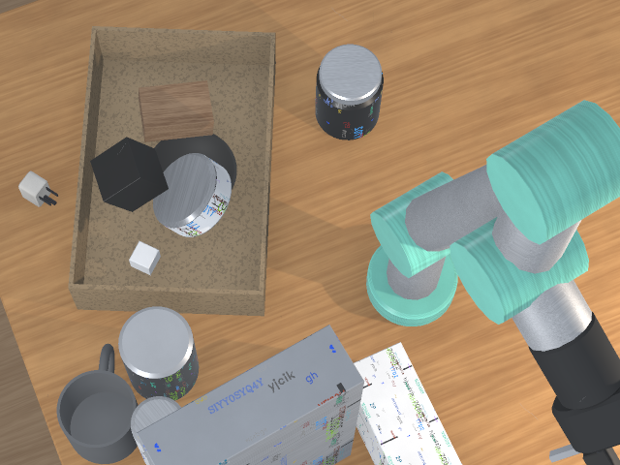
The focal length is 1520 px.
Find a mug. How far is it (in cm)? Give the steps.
Location: (99, 413)
Edge pixels: (60, 426), (133, 393)
Apparent size = √((133 - 60)² + (426 - 393)²) = 80 px
Actual size ≈ 8.0 cm
Distance = focal length · actual size / apparent size = 1520 · 8.0 / 80 = 152.0 cm
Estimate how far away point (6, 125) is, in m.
1.699
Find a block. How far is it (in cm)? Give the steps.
Location: (175, 110)
Edge pixels: (141, 115), (210, 107)
Apparent size = √((210 - 141)² + (115 - 107)²) = 69 px
Actual size ≈ 7.5 cm
Distance = focal length · actual size / apparent size = 1520 · 7.5 / 69 = 165.2 cm
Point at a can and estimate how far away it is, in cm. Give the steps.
Location: (159, 353)
Edge pixels: (125, 366), (194, 343)
Apparent size = √((194 - 125)² + (366 - 343)²) = 73 px
Actual size ≈ 7.1 cm
Distance = focal length · actual size / apparent size = 1520 · 7.1 / 73 = 147.8 cm
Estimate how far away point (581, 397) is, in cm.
119.2
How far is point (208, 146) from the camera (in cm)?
167.6
